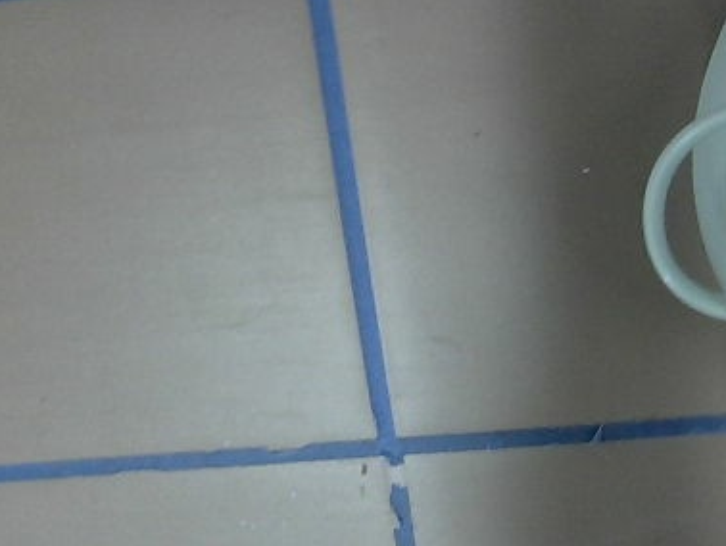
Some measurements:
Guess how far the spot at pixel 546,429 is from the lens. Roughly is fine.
Approximately 444 mm.
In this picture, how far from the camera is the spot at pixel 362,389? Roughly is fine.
Depth: 455 mm.
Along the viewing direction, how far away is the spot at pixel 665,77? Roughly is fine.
I'd say 389 mm.
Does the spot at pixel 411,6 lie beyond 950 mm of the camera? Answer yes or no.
no
